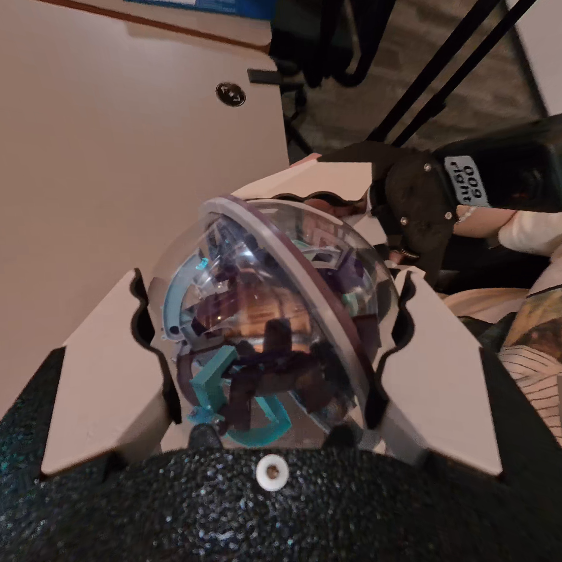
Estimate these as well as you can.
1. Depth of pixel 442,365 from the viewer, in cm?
7.7 centimeters
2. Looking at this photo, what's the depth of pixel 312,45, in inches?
27.7 inches
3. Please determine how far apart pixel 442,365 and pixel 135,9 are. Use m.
0.476 meters
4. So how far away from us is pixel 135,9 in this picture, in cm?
32.2 centimeters
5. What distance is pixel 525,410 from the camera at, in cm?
6.5 centimeters
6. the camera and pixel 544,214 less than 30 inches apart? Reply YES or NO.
YES
